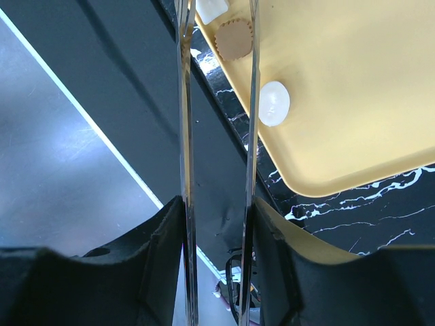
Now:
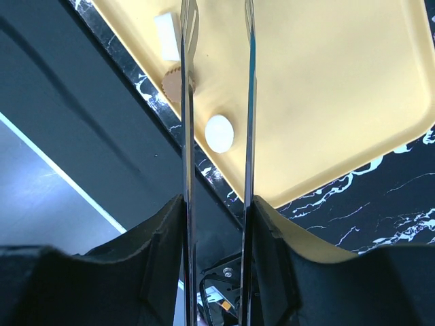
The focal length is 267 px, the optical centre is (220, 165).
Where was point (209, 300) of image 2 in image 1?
[233, 280]
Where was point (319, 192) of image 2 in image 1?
[376, 185]
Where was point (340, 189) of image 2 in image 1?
[401, 185]
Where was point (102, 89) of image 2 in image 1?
[147, 40]
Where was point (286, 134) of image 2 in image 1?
[350, 112]
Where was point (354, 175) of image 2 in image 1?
[423, 171]
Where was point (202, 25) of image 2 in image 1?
out of view
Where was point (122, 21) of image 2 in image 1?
out of view
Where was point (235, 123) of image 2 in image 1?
[293, 93]
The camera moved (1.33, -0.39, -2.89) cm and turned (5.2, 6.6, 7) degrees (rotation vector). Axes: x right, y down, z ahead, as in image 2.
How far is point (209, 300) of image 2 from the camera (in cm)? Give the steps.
Match in image 1: (233, 280)
Lens distortion: small
Corrected for the turn = (233, 280) rotated by (-5.2, -6.6, -7) degrees = (218, 309)
Shift in x = 218 - 209 = 9 px, too small to triangulate
Depth by eye ≈ 40.6 cm
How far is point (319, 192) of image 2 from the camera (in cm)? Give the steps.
Match in image 1: (376, 185)
Lens distortion: small
Corrected for the turn = (376, 185) rotated by (-5.2, -6.6, -7) degrees = (341, 191)
Shift in x = 341 - 319 = 22 px
Pixels from centre = 341 - 220 = 121 px
Depth = (focal length · move right - pixels from centre · move ahead) / shift = (267 · 1.33 - 121 · (-2.89)) / 22 = (355.11 - (-349.69)) / 22 = 704.8 / 22 = 32.0 cm
